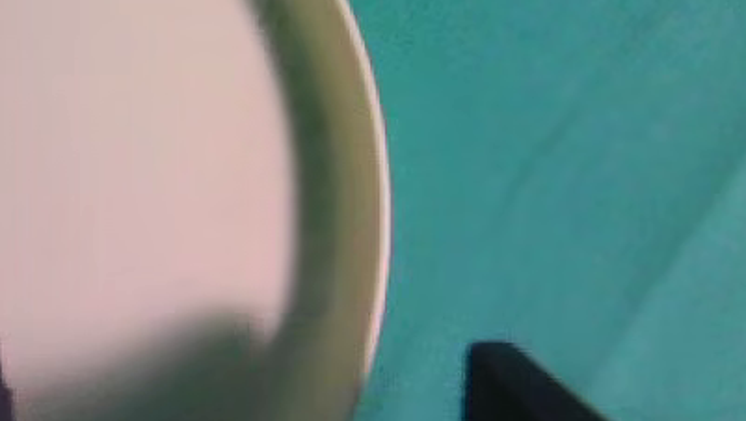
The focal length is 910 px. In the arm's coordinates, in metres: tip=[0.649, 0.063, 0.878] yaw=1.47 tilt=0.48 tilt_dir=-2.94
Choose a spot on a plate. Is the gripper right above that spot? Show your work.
Plate: pixel (4, 60)
Going straight down, the gripper lands at: (267, 271)
Error right in the image ≈ -0.052 m
Error up in the image ≈ 0.041 m
Image right, in the arm's axes = (cos(yaw), sin(yaw)) = (cos(1.47), sin(1.47)) = (0.101, 0.995)
Image up, in the arm's axes = (-sin(yaw), cos(yaw)) = (-0.995, 0.101)
Move = error right * image right + error up * image up = -0.052 * (0.101, 0.995) + 0.041 * (-0.995, 0.101) = (-0.046, -0.048) m
Target = tip + move = (0.649, 0.063) + (-0.046, -0.048) = (0.603, 0.015) m
Length of the move = sqrt((-0.046)^2 + (-0.048)^2) = 0.066 m
Lined up (within 0.02 m)? 0.066 >= 0.02, so no
